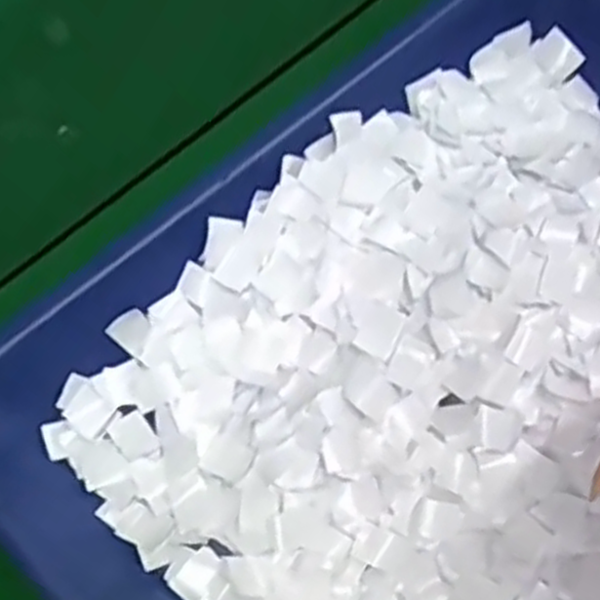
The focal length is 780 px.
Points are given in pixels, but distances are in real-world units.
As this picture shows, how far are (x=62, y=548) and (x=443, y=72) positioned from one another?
0.827 ft

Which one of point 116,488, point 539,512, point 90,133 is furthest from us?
point 90,133

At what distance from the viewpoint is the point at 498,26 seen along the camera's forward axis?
0.381 m

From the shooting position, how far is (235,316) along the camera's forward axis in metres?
0.331

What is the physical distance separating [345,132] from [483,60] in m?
0.076

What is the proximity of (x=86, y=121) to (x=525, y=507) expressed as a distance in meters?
0.264

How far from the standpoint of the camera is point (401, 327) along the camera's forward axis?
1.002 feet

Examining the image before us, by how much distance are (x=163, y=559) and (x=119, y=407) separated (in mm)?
66

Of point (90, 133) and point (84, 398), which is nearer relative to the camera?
point (84, 398)

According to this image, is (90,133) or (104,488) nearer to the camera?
(104,488)

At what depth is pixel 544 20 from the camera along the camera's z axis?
1.198 feet

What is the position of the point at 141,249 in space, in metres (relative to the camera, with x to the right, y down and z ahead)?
(-0.062, -0.019, 0.330)

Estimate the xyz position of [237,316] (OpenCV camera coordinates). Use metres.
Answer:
(-0.025, 0.008, 0.331)

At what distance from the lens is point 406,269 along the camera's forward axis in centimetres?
31.2

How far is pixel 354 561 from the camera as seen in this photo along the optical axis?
0.965 feet

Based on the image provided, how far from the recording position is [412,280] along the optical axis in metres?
0.311

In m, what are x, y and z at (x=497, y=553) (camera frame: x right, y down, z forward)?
(0.075, 0.097, 0.283)

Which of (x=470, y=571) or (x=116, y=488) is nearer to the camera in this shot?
(x=470, y=571)

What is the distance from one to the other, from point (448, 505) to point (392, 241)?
10.8cm

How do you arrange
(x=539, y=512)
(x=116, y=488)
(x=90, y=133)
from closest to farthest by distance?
(x=539, y=512), (x=116, y=488), (x=90, y=133)

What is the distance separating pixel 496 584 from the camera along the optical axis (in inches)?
11.01

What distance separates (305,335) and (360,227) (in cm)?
4.9

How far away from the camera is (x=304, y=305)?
32.0cm
